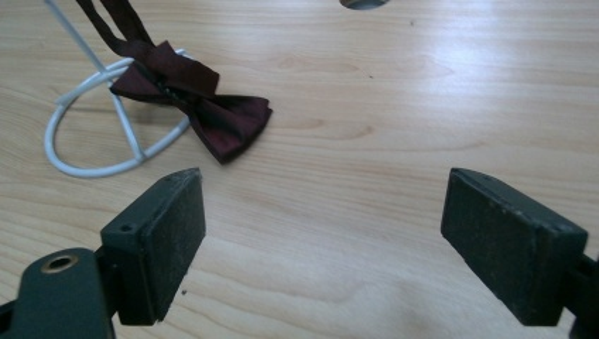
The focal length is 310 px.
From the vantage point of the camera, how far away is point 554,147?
0.170 meters

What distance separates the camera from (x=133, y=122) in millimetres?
239

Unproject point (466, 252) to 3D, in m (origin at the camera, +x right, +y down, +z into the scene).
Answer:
(0.047, 0.023, 0.085)

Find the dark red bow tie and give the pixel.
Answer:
(205, 106)

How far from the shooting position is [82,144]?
0.235 metres

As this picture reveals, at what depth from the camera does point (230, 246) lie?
17.0cm

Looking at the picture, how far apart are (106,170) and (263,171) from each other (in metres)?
0.112

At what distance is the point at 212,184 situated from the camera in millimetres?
196

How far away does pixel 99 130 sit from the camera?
0.241m

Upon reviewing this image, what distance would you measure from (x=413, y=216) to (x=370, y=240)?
26mm

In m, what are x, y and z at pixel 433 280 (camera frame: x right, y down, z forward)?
(0.063, 0.052, 0.143)

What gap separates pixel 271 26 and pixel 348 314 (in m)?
0.249

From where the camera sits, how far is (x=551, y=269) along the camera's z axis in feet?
0.208

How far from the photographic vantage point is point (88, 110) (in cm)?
25.7

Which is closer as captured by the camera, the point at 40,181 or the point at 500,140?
the point at 500,140

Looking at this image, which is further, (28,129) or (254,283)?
(28,129)

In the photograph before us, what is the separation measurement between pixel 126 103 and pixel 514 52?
299mm

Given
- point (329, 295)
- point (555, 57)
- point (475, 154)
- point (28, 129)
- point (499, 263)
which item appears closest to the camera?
point (499, 263)
